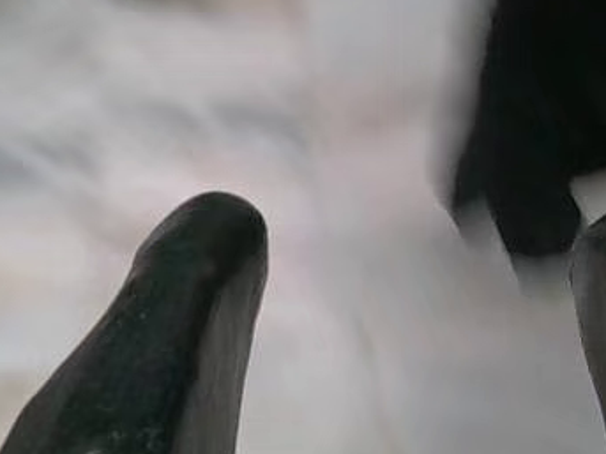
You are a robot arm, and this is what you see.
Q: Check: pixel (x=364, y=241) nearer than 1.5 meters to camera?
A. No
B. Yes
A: B
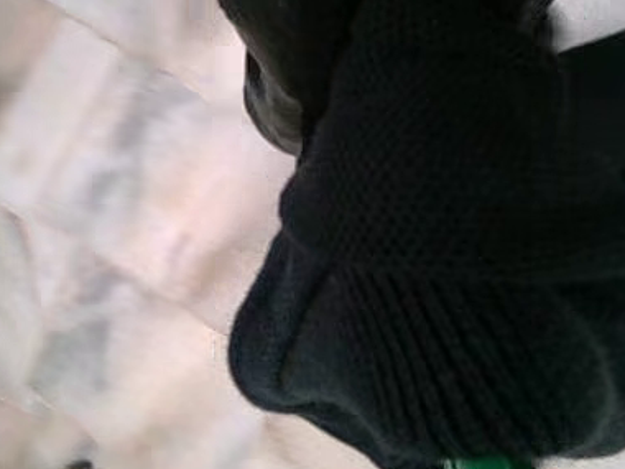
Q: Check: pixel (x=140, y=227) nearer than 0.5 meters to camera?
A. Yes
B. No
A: B
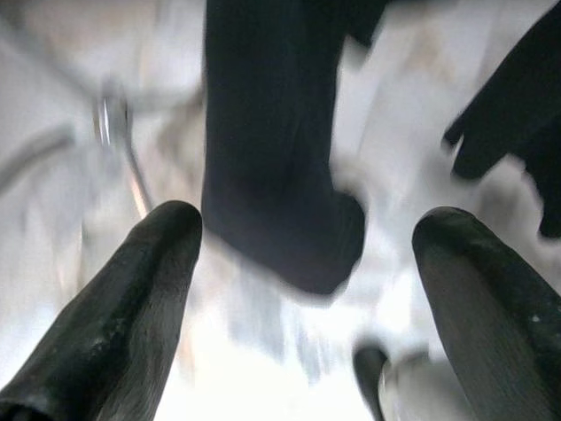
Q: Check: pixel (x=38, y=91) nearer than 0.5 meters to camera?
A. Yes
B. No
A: B
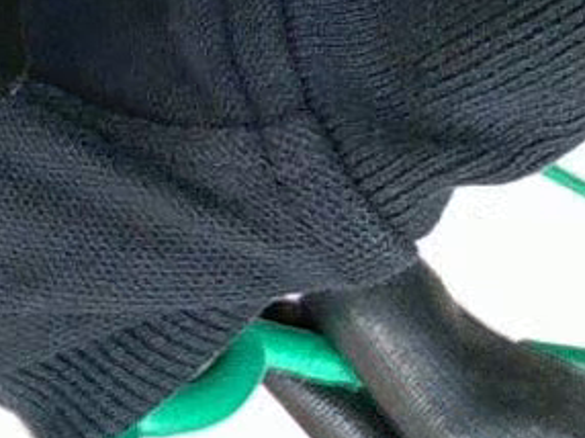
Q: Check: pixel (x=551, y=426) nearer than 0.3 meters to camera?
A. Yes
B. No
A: A
